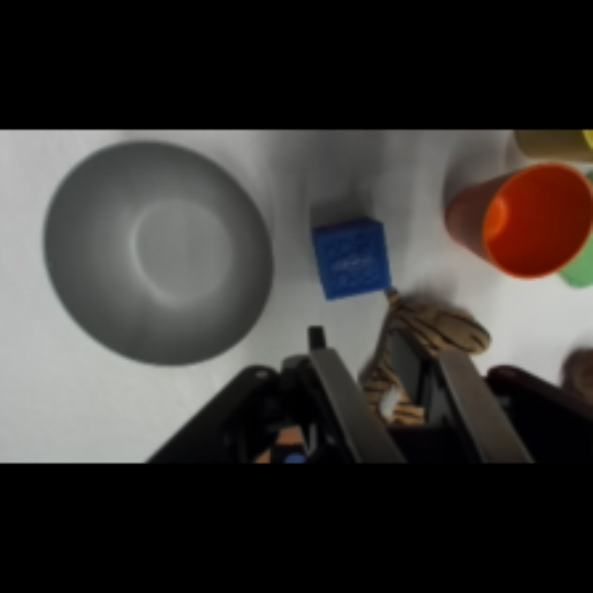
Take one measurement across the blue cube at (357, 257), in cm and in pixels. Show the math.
Physical size ≈ 5.9 cm
Edges: (317, 266), (388, 251)
Apparent size = sqrt((388 - 317)^2 + (266 - 251)^2) = 73 px
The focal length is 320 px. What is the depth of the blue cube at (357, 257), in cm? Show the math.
Depth = focal length * physical size / apparent size = 320 * 5.9 / 73 = 25.9 cm
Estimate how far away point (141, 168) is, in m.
0.265
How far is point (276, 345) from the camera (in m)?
0.341
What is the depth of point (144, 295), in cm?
31.5
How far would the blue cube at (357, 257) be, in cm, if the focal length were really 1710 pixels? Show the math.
Depth = focal length * physical size / apparent size = 1710 * 5.9 / 73 = 138.2 cm
